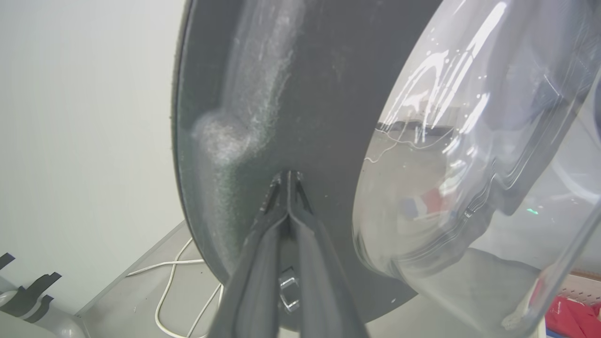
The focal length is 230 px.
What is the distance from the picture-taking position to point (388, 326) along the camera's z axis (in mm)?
498

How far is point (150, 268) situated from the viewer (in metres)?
0.766

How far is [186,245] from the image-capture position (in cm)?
81.8

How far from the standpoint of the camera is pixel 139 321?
2.049 feet

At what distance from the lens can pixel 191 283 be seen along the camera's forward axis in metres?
0.699
